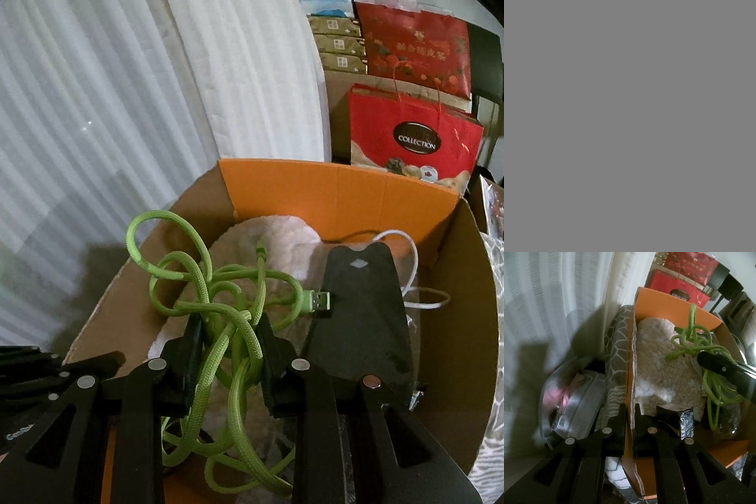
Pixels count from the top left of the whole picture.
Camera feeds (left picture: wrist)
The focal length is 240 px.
which farther the orange-lined cardboard box @ <342, 194> or point <378, 267>:
The orange-lined cardboard box @ <342, 194>.
which farther point <346, 294> or point <139, 84>:
Point <139, 84>.
which farther point <281, 134> or point <117, 307>:
Point <281, 134>.
which farther point <210, 139> or point <403, 293>:
Point <210, 139>.
